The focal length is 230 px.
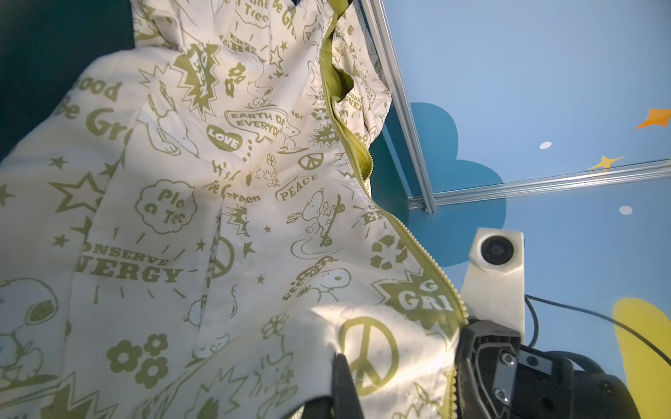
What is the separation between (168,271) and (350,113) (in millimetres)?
359

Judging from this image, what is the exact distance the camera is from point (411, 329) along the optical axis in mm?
106

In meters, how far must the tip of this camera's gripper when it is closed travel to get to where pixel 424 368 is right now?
0.043

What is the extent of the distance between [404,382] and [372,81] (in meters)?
0.496

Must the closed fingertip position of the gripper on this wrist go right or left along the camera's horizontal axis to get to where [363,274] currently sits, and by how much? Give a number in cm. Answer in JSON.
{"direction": "right", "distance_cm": 1.9}

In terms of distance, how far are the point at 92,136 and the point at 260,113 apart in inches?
4.96

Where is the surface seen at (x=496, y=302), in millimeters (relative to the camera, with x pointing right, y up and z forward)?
(127, -50, 180)

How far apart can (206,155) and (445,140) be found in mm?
707

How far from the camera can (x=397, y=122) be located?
65.7 cm

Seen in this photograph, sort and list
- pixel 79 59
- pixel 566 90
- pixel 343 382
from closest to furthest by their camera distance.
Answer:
pixel 343 382
pixel 79 59
pixel 566 90

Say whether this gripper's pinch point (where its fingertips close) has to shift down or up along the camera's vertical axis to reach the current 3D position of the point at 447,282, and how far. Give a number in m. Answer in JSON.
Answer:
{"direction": "up", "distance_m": 0.026}

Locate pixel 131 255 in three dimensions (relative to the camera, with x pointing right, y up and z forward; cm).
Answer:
(-12.7, -1.4, 15.0)

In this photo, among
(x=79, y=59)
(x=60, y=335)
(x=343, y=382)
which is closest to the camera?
(x=343, y=382)

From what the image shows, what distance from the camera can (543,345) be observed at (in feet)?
2.055

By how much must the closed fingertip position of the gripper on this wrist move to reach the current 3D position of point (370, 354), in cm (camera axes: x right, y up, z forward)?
(1.7, 0.4, 0.1)

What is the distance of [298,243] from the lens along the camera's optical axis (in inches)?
7.67

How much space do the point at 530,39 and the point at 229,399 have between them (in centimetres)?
69.9

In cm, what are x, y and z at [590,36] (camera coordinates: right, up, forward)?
(48.2, 34.1, 43.8)

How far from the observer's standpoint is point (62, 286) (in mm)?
126

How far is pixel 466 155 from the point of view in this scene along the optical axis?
73.4 centimetres

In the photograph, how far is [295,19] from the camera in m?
0.297

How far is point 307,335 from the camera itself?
0.095m

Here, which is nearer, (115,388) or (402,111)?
(115,388)

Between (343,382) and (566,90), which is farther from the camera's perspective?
(566,90)

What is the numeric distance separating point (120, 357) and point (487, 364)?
0.225 m

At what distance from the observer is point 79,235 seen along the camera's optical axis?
0.430 feet
